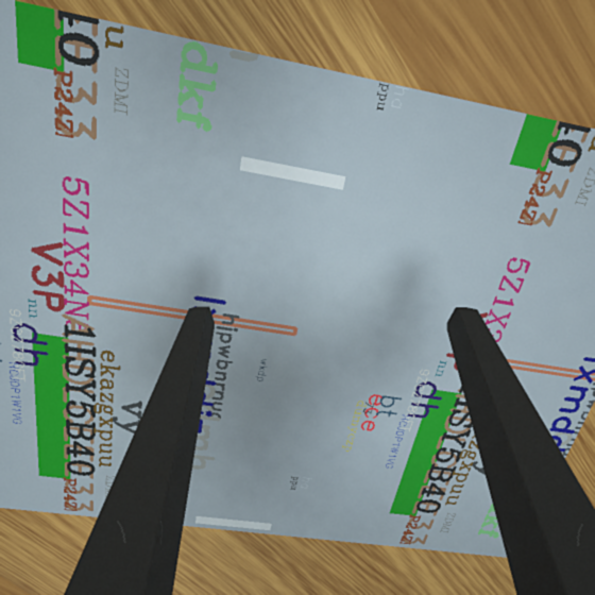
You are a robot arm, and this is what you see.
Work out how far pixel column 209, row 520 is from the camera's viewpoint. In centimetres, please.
18.6 cm, roughly.

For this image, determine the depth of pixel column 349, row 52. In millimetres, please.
122 mm from the camera.

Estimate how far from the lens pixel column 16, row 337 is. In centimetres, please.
15.0 cm, roughly.

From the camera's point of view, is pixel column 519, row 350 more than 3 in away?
yes

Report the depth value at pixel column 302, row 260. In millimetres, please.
Roughly 144 mm.

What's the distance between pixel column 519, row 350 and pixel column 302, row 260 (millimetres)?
That's roughly 103 mm.

